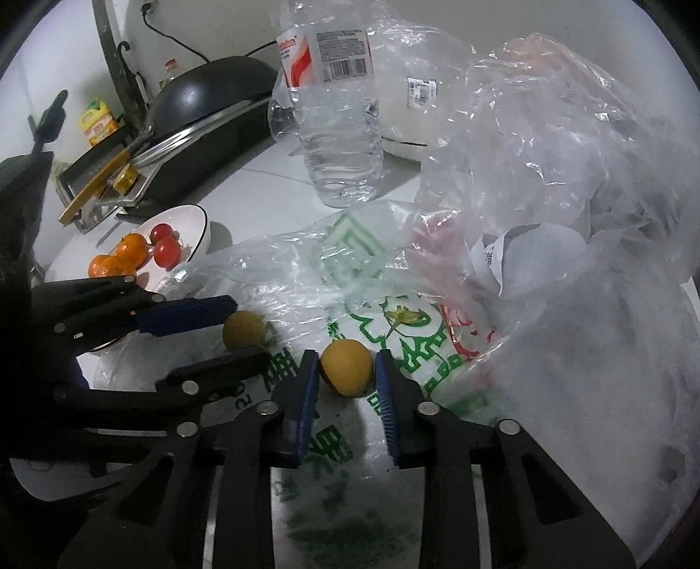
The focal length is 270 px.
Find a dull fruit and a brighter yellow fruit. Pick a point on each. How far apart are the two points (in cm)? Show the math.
Dull fruit: pixel (243, 328), depth ≈ 13.6 cm
Brighter yellow fruit: pixel (347, 368), depth ≈ 11.3 cm
Gap in the image plane ≈ 5.7 cm
Depth gap = 13.6 - 11.3 = 2.3 cm
Total distance = sqrt(gap in the image plane^2 + depth gap^2) = sqrt(5.7^2 + 2.3^2) = 6.1 cm
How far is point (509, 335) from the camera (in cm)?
8.9
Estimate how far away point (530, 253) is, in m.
0.089
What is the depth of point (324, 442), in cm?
11.0
